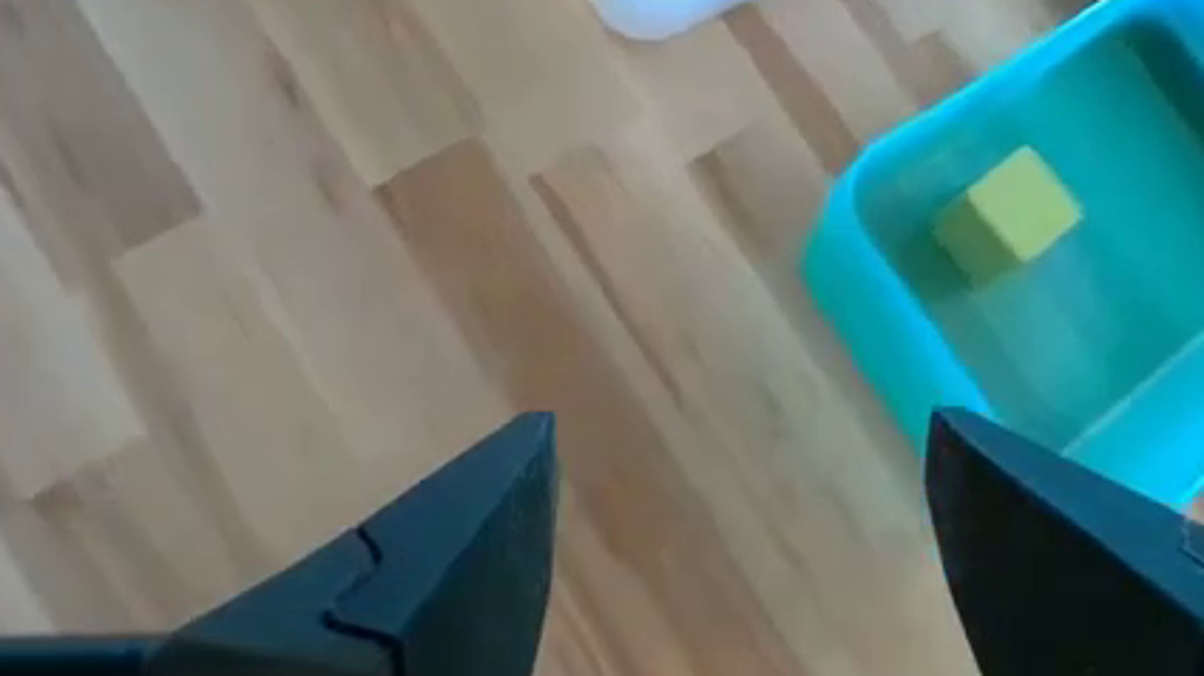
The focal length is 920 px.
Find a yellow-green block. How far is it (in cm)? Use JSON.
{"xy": [1009, 217], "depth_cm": 29.4}
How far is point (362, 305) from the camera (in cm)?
28.1
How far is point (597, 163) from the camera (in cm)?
30.7
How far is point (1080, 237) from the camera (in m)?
0.34
